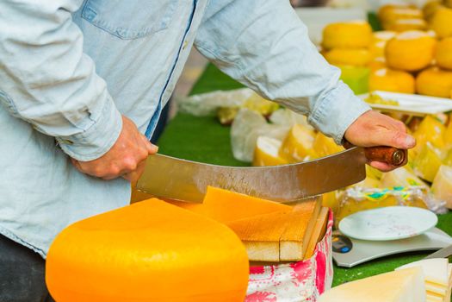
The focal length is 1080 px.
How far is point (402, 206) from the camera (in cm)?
200.5
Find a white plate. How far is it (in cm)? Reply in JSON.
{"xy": [388, 223], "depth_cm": 194.9}
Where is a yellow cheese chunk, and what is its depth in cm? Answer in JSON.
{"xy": [237, 205], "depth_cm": 170.2}
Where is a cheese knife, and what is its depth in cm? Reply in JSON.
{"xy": [263, 178], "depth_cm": 179.6}
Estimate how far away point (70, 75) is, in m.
1.452
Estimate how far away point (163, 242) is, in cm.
135.3
